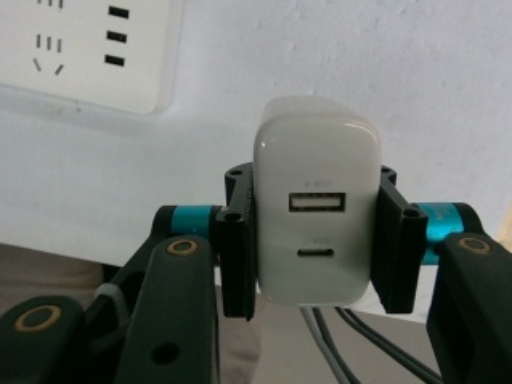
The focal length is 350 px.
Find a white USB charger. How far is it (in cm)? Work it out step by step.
Pixel: (318, 145)
Edges: (256, 200), (376, 200)
Apparent span = 376 - 256 = 120 px
True span ≈ 3.2 cm
Distance from the camera = focal length * true span / apparent span = 350 * 3.2 / 120 = 9.3 cm
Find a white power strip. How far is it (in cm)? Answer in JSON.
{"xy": [81, 50], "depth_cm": 21.4}
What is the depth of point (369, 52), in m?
0.242
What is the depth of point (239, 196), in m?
0.093
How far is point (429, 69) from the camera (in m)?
0.245
